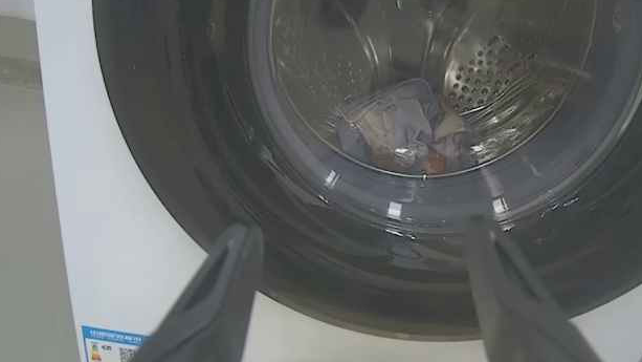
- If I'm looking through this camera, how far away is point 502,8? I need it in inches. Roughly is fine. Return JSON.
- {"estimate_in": 14}
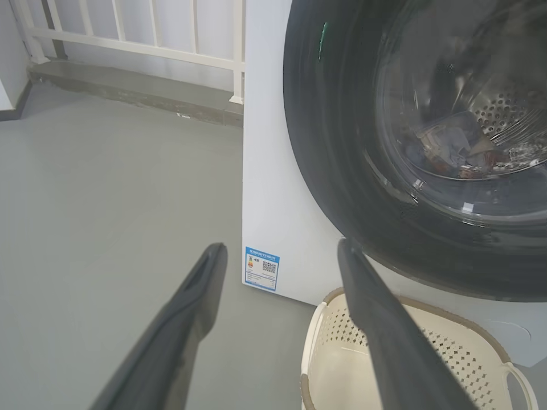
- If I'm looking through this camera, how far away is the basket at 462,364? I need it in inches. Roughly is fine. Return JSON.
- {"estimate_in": 16}
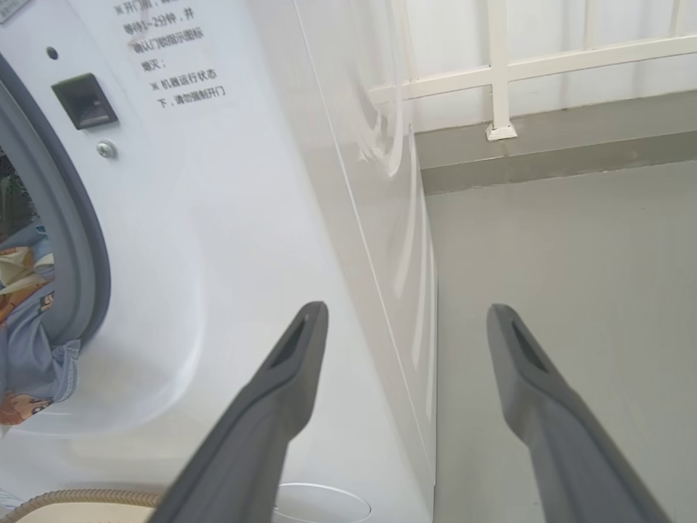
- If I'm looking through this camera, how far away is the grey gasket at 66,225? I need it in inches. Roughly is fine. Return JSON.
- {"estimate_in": 9}
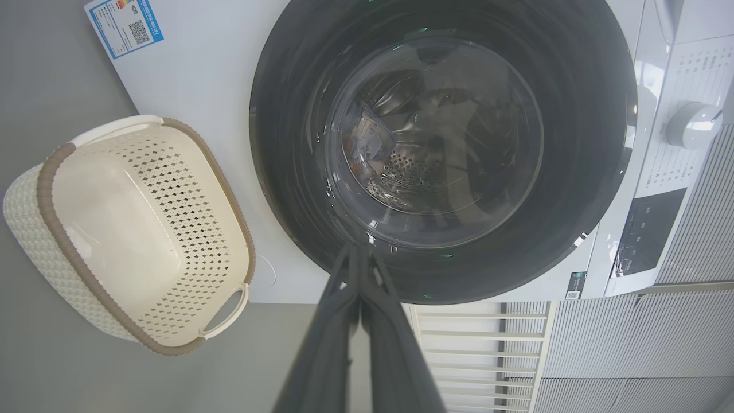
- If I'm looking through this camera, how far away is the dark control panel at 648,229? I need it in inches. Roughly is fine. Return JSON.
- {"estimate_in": 15}
